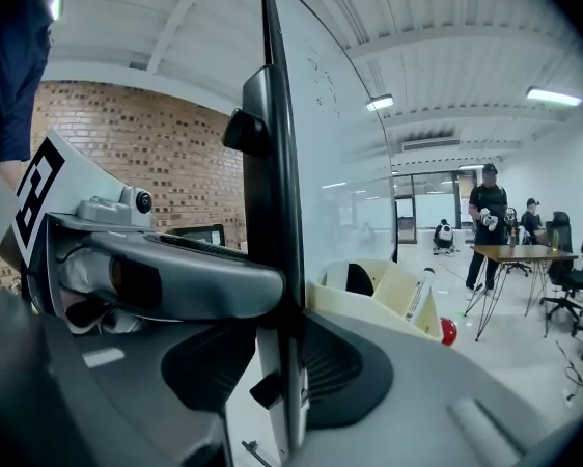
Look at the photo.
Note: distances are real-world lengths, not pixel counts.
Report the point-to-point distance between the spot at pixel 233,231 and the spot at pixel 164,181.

The straight-line distance between the spot at pixel 233,231 and the spot at pixel 164,181 is 0.81 m.

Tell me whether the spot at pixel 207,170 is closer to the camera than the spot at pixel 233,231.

yes

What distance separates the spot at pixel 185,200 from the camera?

The range from the camera to the spot at pixel 185,200 is 1.15 m.

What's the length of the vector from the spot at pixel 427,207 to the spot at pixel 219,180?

Measured point to point, the spot at pixel 427,207 and the spot at pixel 219,180 are 5.35 m apart.

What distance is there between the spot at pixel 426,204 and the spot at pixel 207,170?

The spot at pixel 207,170 lies at a distance from the spot at pixel 426,204 of about 5.45 m.

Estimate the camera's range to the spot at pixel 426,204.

Measured from the camera, the spot at pixel 426,204 is 3.82 m away.

